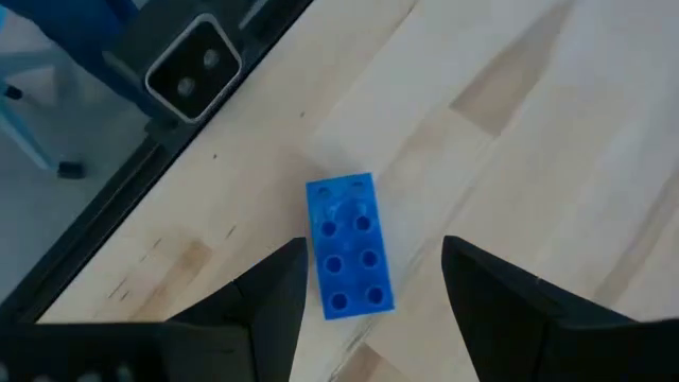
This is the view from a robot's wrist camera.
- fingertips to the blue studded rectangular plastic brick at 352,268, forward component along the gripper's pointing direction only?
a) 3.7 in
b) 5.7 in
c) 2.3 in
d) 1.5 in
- d
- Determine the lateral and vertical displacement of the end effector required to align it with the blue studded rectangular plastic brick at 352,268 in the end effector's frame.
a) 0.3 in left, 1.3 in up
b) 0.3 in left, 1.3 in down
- b
